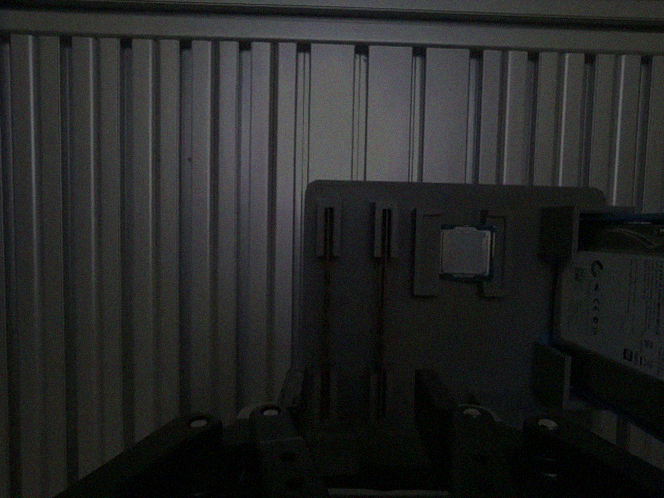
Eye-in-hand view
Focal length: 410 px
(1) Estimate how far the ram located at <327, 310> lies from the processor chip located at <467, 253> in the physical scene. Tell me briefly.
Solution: Roughly 100 millimeters in a straight line.
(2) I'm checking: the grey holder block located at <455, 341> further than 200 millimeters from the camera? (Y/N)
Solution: Y.
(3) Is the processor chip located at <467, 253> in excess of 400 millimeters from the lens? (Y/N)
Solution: N.
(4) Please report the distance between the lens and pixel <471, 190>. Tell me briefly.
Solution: 275 millimeters.
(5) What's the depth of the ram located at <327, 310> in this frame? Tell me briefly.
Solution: 275 millimeters from the camera.
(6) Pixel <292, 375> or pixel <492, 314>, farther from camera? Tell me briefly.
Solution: Pixel <492, 314>, by depth.
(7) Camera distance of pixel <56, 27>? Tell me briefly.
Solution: It's 271 millimeters away.
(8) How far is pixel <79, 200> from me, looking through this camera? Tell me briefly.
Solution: The camera is 277 millimeters from pixel <79, 200>.
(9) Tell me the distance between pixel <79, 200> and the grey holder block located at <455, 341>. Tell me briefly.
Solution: Estimated: 275 millimeters.
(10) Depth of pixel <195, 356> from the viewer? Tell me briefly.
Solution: I'd say 284 millimeters.
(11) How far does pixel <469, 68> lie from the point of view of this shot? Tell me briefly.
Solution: Estimated at 281 millimeters.
